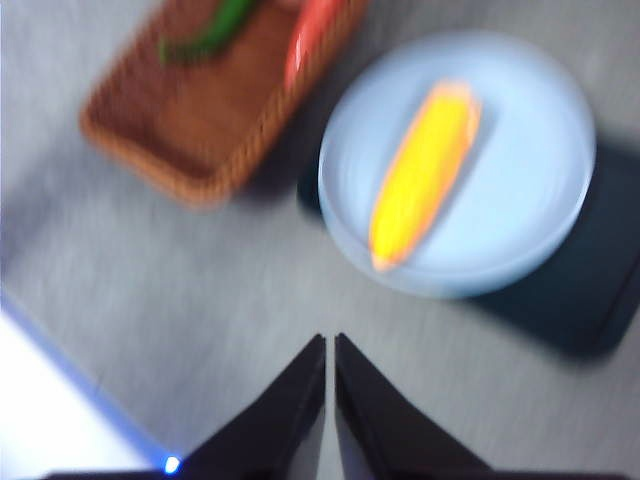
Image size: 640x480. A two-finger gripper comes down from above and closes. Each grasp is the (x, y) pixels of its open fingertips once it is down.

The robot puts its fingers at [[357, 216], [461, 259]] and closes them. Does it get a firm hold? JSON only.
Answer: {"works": false, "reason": "off_balance"}

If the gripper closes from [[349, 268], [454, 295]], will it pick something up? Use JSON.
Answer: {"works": false, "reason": "slips"}

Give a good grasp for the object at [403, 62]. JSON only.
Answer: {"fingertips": [[392, 148], [483, 166]]}

